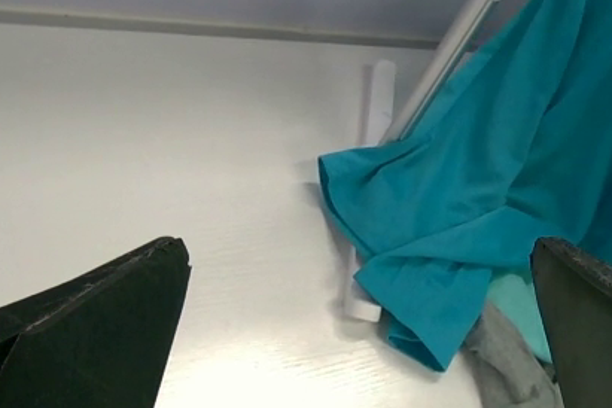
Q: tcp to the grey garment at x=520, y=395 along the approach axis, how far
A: About 9.7 cm
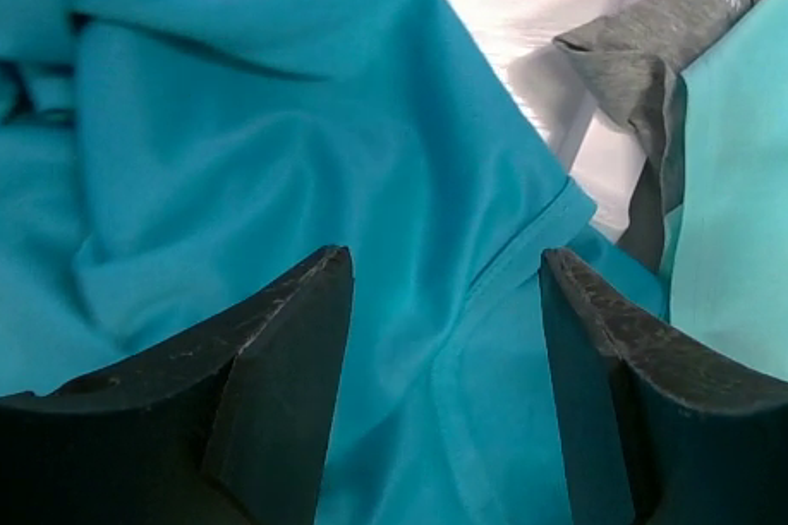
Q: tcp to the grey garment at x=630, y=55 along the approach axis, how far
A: About 11.3 cm
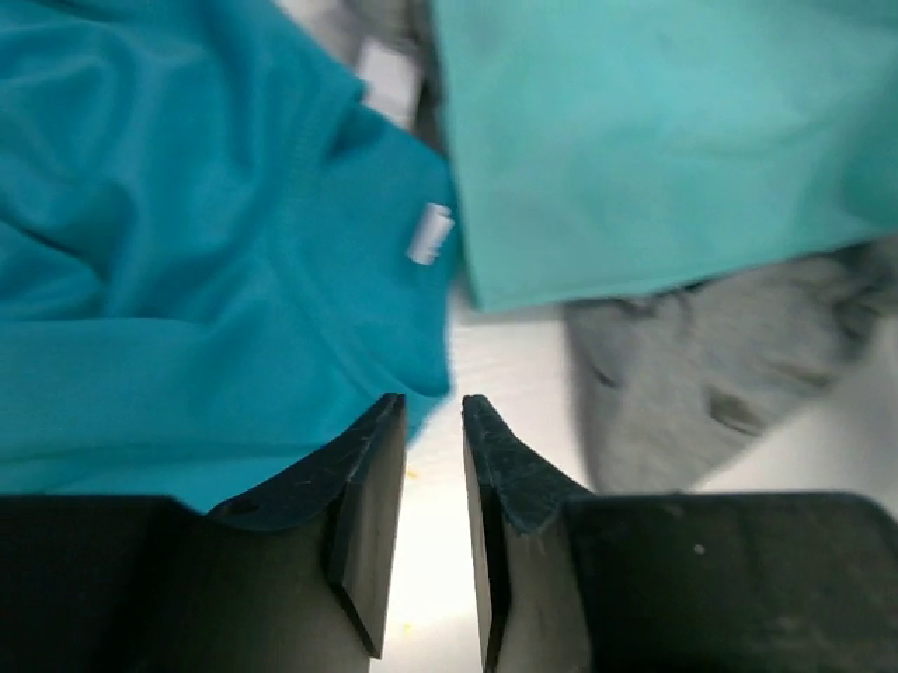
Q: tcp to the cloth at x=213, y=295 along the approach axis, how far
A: About 6.7 cm
